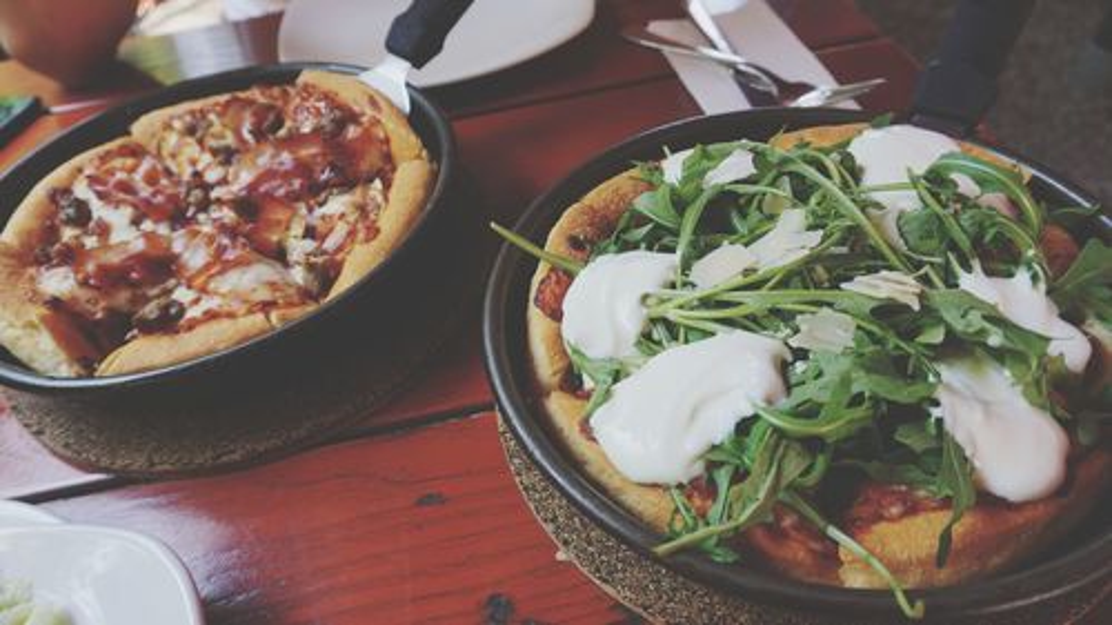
* **measured depth of the metal fork located at (759, 74):** 87.6 cm
